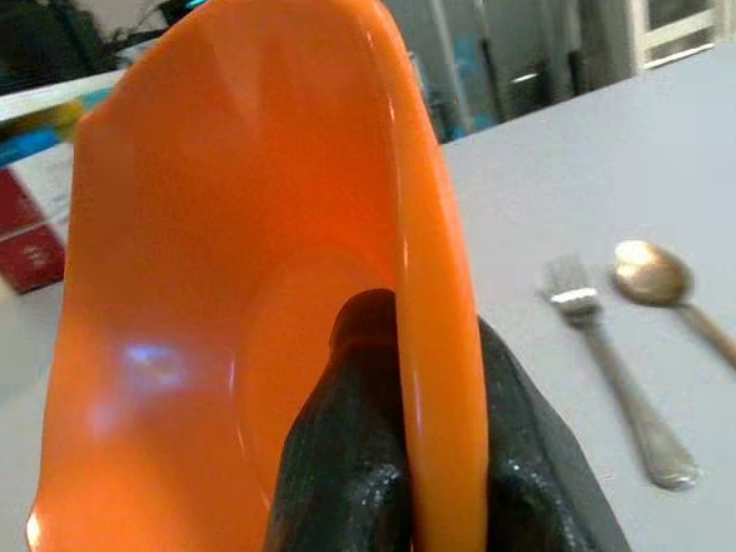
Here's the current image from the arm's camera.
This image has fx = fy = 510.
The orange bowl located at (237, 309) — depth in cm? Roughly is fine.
16

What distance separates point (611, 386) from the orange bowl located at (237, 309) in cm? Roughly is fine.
18

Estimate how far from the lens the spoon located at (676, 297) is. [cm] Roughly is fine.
27

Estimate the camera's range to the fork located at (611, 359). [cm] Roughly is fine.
25

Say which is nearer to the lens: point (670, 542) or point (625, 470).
point (670, 542)

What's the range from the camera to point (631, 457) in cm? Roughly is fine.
20

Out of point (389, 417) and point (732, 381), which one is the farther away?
point (732, 381)

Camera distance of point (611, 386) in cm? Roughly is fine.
24

